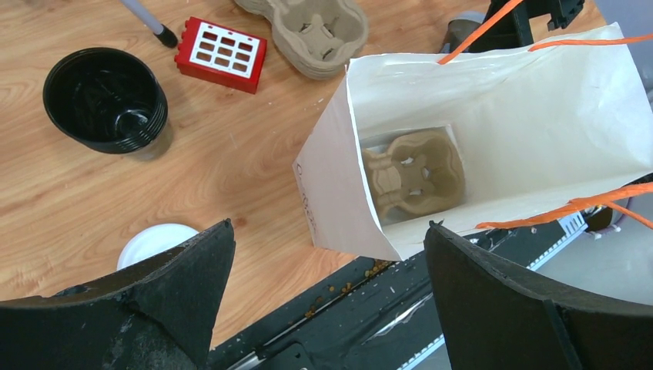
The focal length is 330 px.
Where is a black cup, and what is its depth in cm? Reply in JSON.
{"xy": [105, 103], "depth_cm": 34.3}
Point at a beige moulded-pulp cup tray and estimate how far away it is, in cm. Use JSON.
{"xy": [320, 28], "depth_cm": 44.1}
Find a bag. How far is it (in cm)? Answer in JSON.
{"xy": [540, 108], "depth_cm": 30.1}
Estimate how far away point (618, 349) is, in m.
0.051
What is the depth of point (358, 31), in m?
0.415
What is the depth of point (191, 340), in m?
0.102
